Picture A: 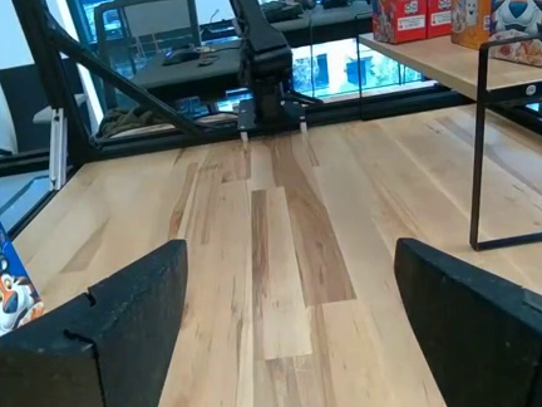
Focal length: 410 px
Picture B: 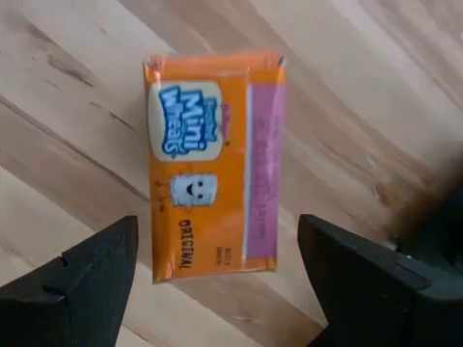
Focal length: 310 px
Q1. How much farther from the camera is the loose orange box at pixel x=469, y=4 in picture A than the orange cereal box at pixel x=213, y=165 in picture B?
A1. 33.5 cm

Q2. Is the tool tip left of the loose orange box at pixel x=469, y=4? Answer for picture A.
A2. yes

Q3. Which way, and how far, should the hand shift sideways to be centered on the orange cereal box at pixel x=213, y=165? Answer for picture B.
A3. left: 0.4 cm

